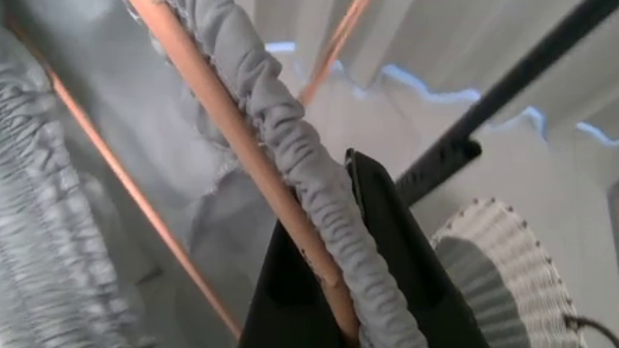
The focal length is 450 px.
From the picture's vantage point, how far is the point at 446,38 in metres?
1.213

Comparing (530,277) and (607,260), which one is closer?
(530,277)

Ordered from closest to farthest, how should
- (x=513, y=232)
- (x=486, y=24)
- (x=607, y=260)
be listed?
(x=513, y=232)
(x=486, y=24)
(x=607, y=260)

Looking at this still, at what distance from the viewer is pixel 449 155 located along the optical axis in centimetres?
50.4

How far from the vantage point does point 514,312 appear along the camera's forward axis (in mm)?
908

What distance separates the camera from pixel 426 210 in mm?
1281

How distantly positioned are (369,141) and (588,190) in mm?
724

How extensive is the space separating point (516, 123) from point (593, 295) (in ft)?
1.825

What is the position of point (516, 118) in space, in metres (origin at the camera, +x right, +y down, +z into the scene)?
(0.658, -0.179, 1.451)

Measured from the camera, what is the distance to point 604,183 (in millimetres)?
1451

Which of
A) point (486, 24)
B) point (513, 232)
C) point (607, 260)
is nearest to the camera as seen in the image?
point (513, 232)

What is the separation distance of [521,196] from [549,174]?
0.452ft

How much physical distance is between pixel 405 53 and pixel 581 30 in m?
1.028

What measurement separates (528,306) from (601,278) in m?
0.633

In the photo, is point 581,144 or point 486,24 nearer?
point 486,24

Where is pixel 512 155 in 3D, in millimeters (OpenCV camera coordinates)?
(630, -57, 1416)

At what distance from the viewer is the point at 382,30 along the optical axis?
1.166 meters

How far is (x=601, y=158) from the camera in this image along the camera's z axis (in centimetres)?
148.2

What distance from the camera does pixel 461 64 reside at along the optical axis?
4.228 feet

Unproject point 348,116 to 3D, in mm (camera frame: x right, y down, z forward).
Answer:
(116, -171, 1348)

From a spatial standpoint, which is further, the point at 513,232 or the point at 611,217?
the point at 611,217

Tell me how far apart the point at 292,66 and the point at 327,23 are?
0.245 m

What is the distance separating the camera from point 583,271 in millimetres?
1325
